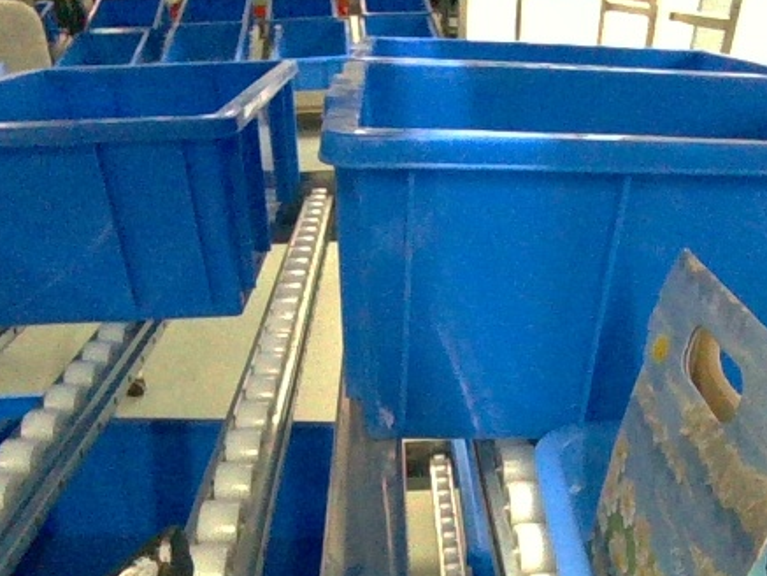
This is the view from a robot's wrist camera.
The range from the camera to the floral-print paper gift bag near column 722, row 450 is 9 inches.
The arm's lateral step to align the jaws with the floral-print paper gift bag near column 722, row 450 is 3 inches to the right.
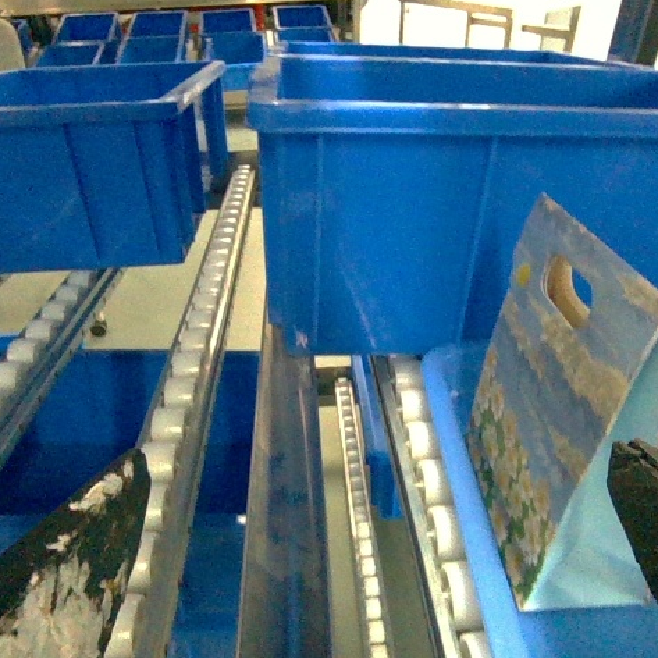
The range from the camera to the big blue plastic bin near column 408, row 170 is 13 inches.
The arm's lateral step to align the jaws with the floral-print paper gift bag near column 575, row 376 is 3 inches to the right.
